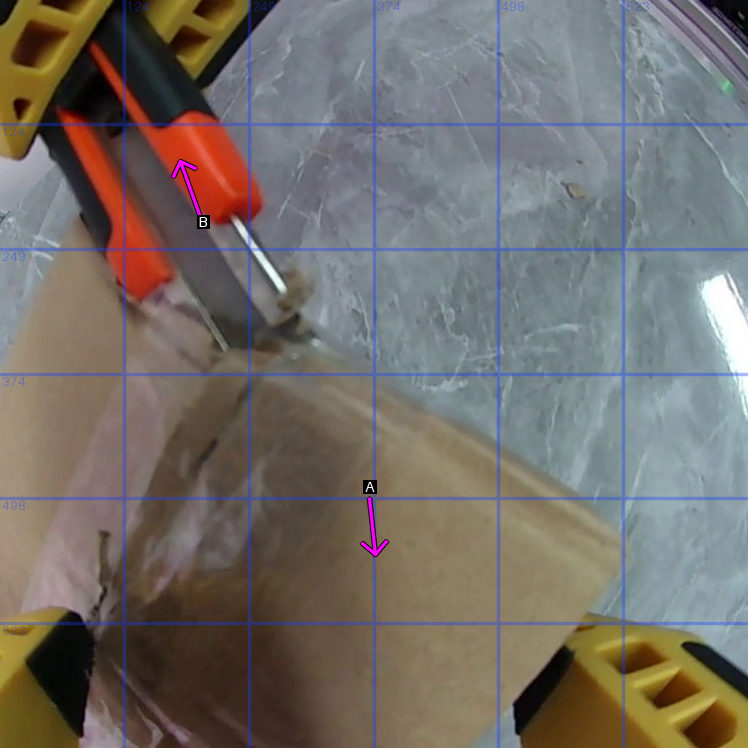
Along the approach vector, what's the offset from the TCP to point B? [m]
0.028

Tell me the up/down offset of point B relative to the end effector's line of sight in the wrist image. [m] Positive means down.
-0.081

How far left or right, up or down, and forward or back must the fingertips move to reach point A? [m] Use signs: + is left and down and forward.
[-0.007, -0.033, -0.008]

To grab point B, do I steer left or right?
left

